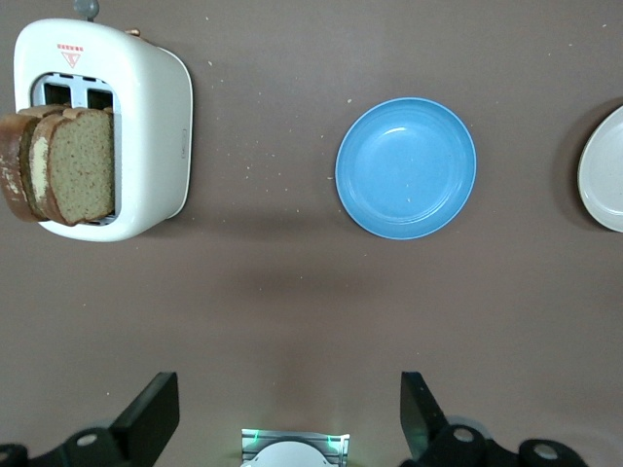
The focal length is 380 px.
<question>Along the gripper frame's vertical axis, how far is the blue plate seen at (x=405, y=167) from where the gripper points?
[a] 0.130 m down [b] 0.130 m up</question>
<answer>b</answer>
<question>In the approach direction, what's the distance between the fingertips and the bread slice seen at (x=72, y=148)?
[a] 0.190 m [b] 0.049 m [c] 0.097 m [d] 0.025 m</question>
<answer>a</answer>
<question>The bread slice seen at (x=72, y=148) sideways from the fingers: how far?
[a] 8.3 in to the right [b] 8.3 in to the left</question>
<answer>b</answer>
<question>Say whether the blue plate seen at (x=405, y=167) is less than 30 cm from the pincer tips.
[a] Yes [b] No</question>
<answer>b</answer>
